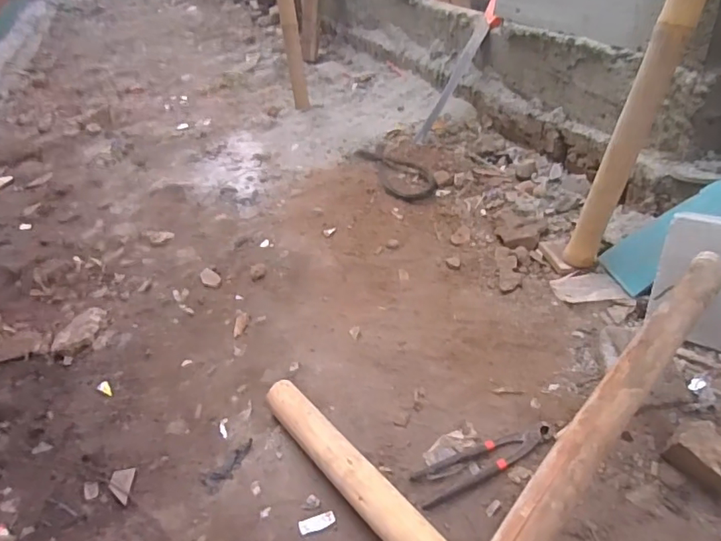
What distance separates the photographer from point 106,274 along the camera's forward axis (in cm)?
127.3

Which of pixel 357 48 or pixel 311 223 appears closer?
pixel 311 223

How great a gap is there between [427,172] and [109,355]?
2.837 feet

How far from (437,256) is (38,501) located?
0.827m

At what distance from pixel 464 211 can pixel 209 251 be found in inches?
25.00

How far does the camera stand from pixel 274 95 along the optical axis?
214.9 cm

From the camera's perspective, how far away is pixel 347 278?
3.748ft

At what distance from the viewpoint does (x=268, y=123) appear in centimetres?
192.6

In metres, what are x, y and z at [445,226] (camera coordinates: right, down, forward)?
(0.195, -0.101, 1.208)

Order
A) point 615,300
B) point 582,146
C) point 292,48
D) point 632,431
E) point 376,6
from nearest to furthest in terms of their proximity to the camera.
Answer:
point 632,431 < point 615,300 < point 582,146 < point 292,48 < point 376,6

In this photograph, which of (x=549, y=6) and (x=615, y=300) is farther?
(x=549, y=6)

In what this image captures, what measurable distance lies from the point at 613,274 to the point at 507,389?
1.100ft

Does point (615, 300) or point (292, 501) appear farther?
point (615, 300)

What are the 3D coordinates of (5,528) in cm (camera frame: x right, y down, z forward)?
(-52.3, 37.9, 77.7)

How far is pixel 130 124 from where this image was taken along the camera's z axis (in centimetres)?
204.4

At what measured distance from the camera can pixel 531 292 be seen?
99.2 cm

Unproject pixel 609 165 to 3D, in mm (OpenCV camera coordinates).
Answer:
(436, -184, 924)

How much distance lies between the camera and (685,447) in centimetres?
67.5

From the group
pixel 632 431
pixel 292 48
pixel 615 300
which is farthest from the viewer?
pixel 292 48

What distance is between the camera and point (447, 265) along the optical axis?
3.619ft

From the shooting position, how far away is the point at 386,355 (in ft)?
3.171

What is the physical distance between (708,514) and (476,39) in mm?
1287

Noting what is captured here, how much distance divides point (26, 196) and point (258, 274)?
888 millimetres
